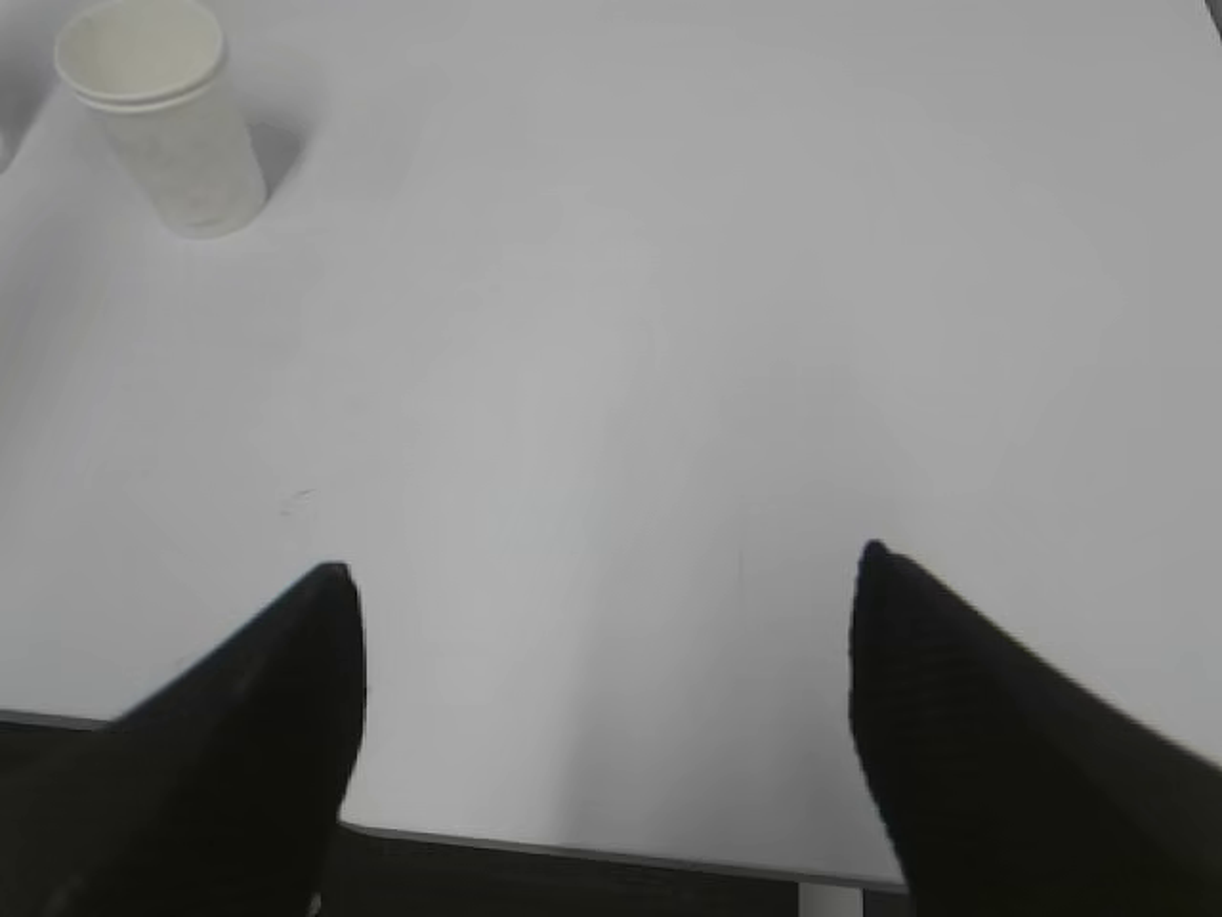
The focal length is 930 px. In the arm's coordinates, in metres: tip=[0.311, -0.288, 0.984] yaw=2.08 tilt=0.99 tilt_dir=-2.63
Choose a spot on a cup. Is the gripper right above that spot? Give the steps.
Cup: pixel (163, 115)
Going straight down, the gripper lands at: (603, 866)
Offset right in the picture ≈ -0.181 m
Offset up in the picture ≈ 0.283 m
Picture right, in the arm's axes = (cos(yaw), sin(yaw)) = (cos(2.08), sin(2.08)) = (-0.487, 0.873)
Picture up, in the arm's axes = (-sin(yaw), cos(yaw)) = (-0.873, -0.487)
Move = offset right * picture right + offset up * picture up = -0.181 * (-0.487, 0.873) + 0.283 * (-0.873, -0.487) = (-0.159, -0.296) m
New position = tip + move = (0.311, -0.288) + (-0.159, -0.296) = (0.152, -0.584) m
Distance to move = sqrt((-0.159)^2 + (-0.296)^2) = 0.336 m
Lined up (within 0.02 m)? 0.336 >= 0.02, so no
